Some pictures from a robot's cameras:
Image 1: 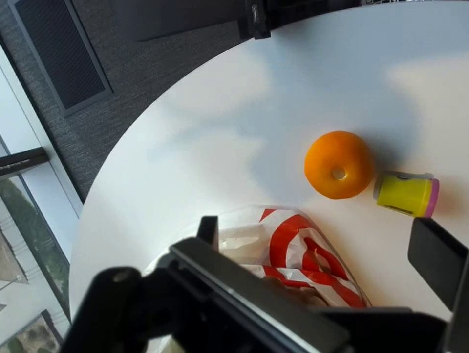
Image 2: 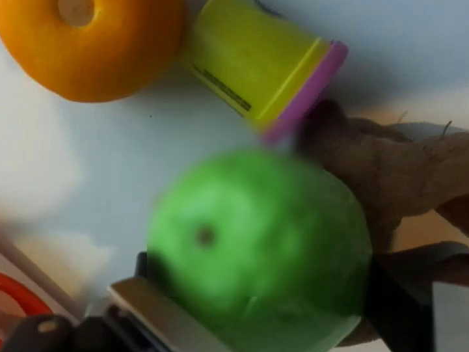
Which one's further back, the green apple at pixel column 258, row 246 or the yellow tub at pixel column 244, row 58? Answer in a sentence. The yellow tub is more distant.
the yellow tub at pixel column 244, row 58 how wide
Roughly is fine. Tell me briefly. roughly 4 centimeters
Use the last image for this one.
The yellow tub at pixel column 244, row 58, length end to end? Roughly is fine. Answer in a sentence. It's 6 centimeters long.
